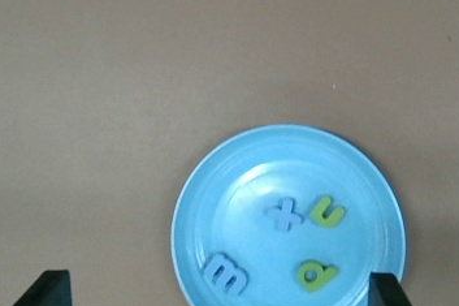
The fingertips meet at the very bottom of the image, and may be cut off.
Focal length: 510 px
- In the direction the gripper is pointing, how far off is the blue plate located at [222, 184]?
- 11.3 in
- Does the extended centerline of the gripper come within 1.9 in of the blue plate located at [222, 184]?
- Yes
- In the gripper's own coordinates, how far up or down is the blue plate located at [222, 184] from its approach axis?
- 1.2 in down
